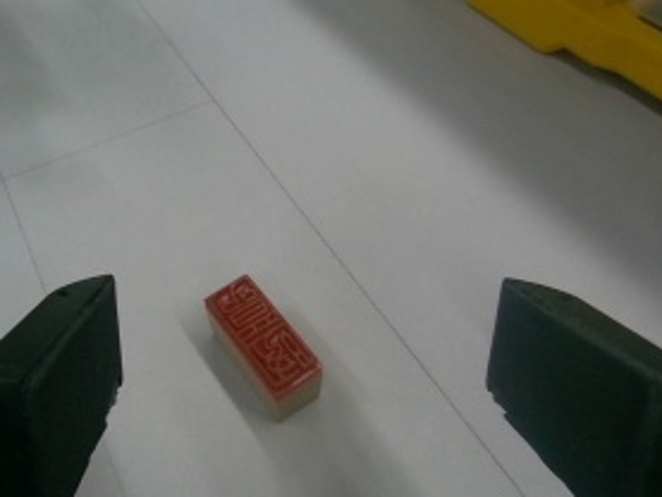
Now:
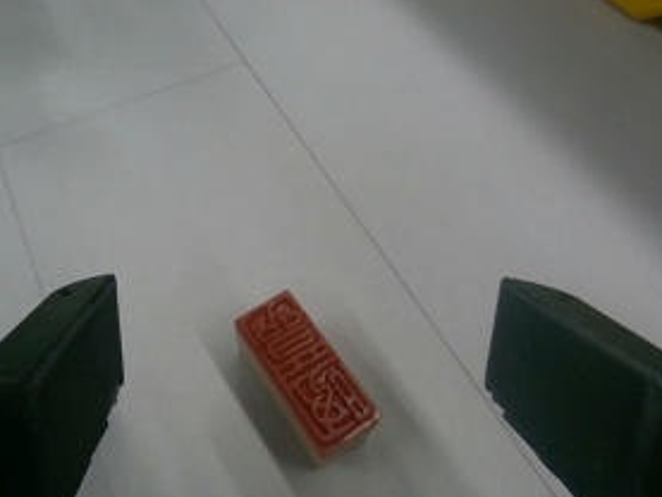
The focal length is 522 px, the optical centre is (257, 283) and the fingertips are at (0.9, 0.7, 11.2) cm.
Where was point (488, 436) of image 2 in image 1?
[421, 389]
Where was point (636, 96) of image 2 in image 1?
[542, 114]
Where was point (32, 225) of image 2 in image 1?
[36, 241]
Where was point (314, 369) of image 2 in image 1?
[268, 332]
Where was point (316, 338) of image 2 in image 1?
[269, 308]
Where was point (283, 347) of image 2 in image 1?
[242, 317]
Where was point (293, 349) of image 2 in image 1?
[250, 317]
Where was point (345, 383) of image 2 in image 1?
[293, 342]
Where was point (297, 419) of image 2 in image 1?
[254, 371]
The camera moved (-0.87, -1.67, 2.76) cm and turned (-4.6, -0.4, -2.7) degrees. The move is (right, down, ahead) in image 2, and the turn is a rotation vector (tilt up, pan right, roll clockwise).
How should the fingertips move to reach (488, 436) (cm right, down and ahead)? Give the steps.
In image 1: (421, 389)
Lens distortion: small
Without the rotation = (421, 389) rotated by (4.6, 0.4, 2.7) degrees = (419, 354)
Shift in y = 354 - 436 = -82 px
Pixels from centre = 354 - 283 = 71 px
Depth = (focal length × move down - pixels from centre × move ahead) / shift = (522 × (-1.67) - 71 × 2.76) / (-82) = (-871.74 - 195.96) / (-82) = -1067.7 / (-82) = 13.0 cm
Right of the camera = (x - centre x) × depth / focal length = (488 - 257) × 13.0 / 522 = 5.8 cm
Down from the camera = (y - centre y) × depth / focal length = (436 - 283) × 13.0 / 522 = 3.8 cm
Offset = (right, down, depth) - fingertips = (5.8, 3.8, 13.0) - (0.9, 0.7, 11.2) = (4.9, 3.1, 1.8) cm
If I closed now, would that point be between the fingertips? no
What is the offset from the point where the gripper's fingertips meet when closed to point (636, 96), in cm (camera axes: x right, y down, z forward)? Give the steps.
In image 1: (542, 114)
Lens distortion: small
Without the rotation = (542, 114) rotated by (4.6, 0.4, 2.7) degrees = (564, 80)
Shift in x = 564 - 636 = -72 px
Pixels from centre = 564 - 257 = 307 px
Depth = (focal length × move right - pixels from centre × move ahead) / shift = (522 × (-0.87) - 307 × 2.76) / (-72) = (-454.14 - 847.32) / (-72) = -1301.46 / (-72) = 18.1 cm
Right of the camera ≈ 13.3 cm
Down from the camera ≈ -6.6 cm
Offset = (right, down, depth) - fingertips = (13.3, -6.6, 18.1) - (0.9, 0.7, 11.2) = (12.4, -7.3, 6.9) cm
If I closed now, would that point be between the fingertips? no
